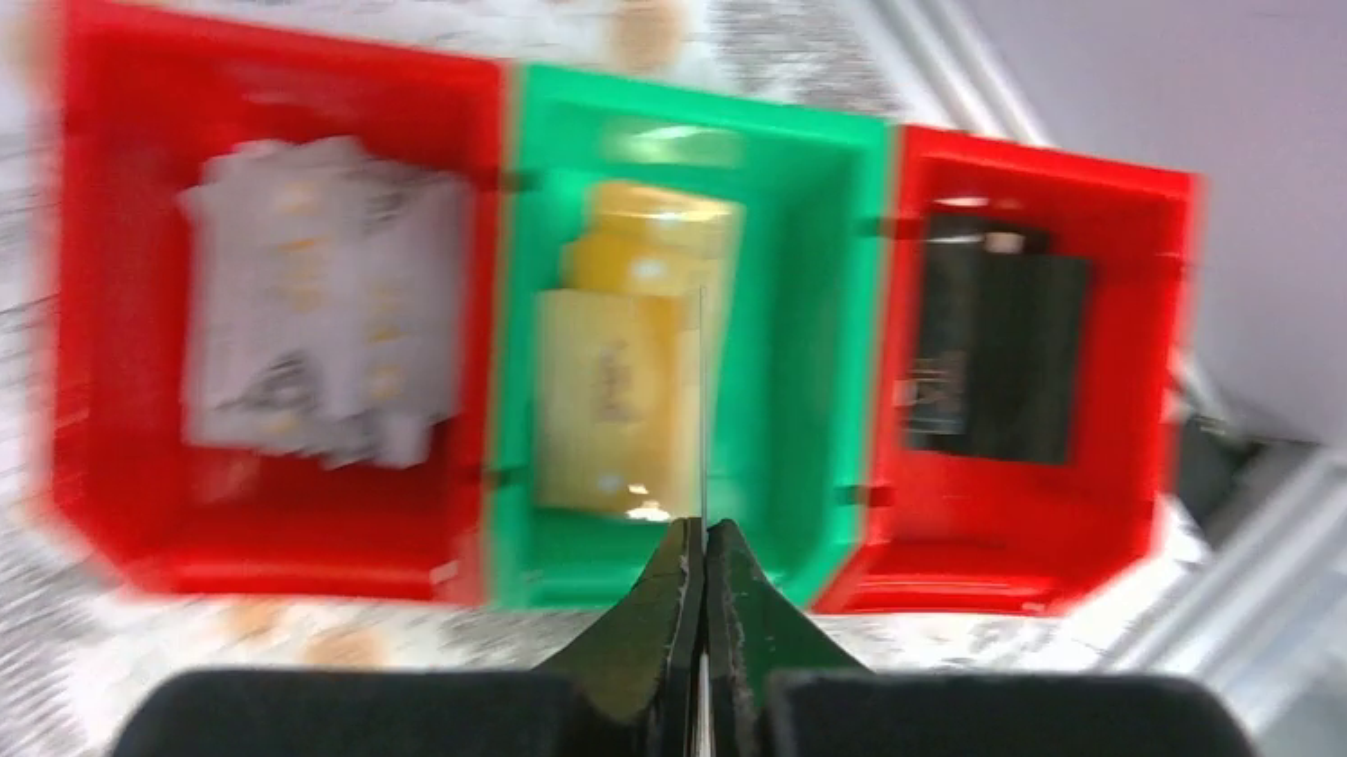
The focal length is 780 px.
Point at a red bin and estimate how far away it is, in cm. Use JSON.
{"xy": [998, 536], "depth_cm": 34.8}
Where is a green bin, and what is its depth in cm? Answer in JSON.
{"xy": [790, 161], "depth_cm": 26.8}
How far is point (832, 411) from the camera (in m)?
0.266
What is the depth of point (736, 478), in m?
0.327
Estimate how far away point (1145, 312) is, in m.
0.288
